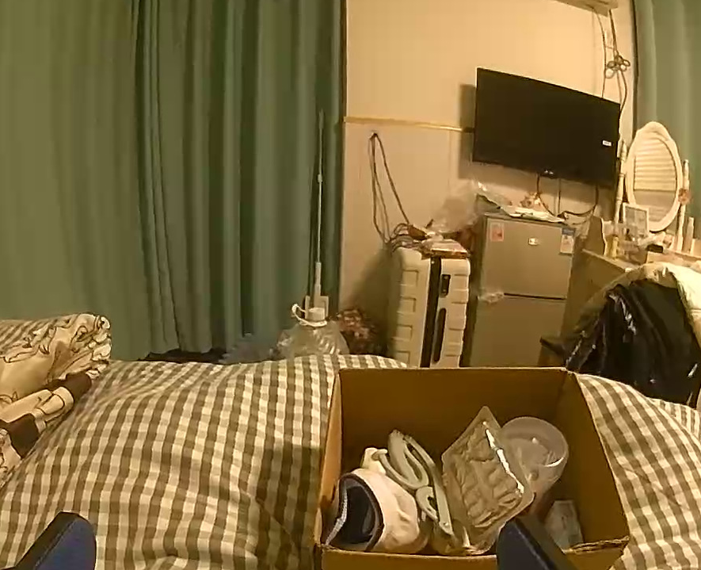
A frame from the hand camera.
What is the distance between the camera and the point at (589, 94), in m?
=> 1.976
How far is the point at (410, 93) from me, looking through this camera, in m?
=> 2.064
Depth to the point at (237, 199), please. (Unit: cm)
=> 217.7
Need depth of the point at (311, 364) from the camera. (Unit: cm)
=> 57.2
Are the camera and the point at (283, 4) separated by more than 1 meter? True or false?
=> True
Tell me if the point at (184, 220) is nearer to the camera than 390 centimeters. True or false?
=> True
